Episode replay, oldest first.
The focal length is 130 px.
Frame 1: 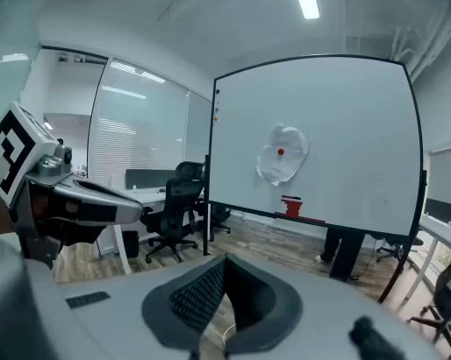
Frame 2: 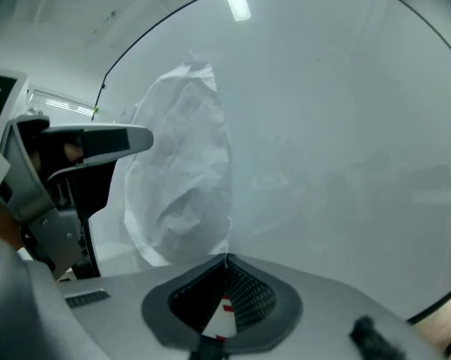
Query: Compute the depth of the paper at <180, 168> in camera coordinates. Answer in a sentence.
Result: The depth of the paper at <180, 168> is 14.9 centimetres.
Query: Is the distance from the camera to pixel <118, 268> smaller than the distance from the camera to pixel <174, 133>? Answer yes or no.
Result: No.
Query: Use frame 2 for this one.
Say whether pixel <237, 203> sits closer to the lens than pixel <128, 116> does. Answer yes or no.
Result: Yes.
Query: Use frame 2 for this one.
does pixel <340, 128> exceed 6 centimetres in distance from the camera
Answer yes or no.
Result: Yes.
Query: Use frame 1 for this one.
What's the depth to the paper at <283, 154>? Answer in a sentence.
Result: Seen from the camera, the paper at <283, 154> lies at a depth of 63.1 centimetres.
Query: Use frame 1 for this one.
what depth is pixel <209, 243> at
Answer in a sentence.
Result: The photo places pixel <209, 243> at a depth of 185.0 centimetres.
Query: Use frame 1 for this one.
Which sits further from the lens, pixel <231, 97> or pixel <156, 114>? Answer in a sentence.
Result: Out of pixel <156, 114> and pixel <231, 97>, the one further from the camera is pixel <156, 114>.
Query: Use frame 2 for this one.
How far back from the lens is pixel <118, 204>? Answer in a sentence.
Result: Pixel <118, 204> has a depth from the camera of 21.5 centimetres.
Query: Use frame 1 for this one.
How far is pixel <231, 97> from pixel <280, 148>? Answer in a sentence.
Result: Pixel <231, 97> and pixel <280, 148> are 47.3 centimetres apart.
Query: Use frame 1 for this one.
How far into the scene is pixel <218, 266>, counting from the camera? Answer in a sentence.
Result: Looking through the camera, pixel <218, 266> is about 8.8 centimetres away.
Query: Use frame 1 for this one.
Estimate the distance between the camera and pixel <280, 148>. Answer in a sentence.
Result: The camera is separated from pixel <280, 148> by 63.8 centimetres.
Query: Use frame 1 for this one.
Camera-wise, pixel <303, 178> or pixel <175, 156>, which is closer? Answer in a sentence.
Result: Between pixel <303, 178> and pixel <175, 156>, the one that comes first in depth is pixel <303, 178>.
